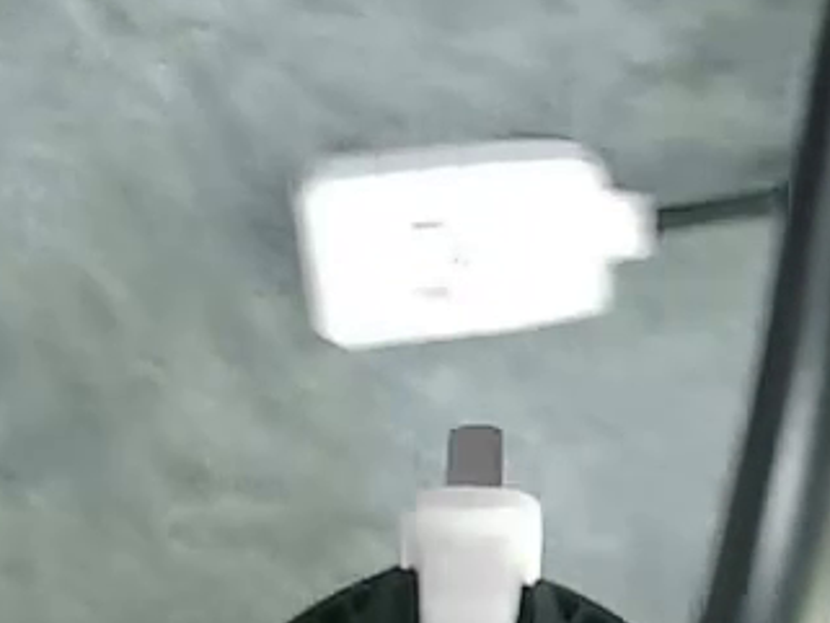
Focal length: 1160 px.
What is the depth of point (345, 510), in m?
0.251
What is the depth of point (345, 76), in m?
0.198
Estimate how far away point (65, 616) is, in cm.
26.3
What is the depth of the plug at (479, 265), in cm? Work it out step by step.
True span ≈ 3.2 cm
Endpoints: (467, 146), (486, 331)
Span in pixels = √((486 - 467)² + (331 - 146)²) = 186 px
Distance = focal length × true span / span in pixels = 1160 × 3.2 / 186 = 20.0 cm
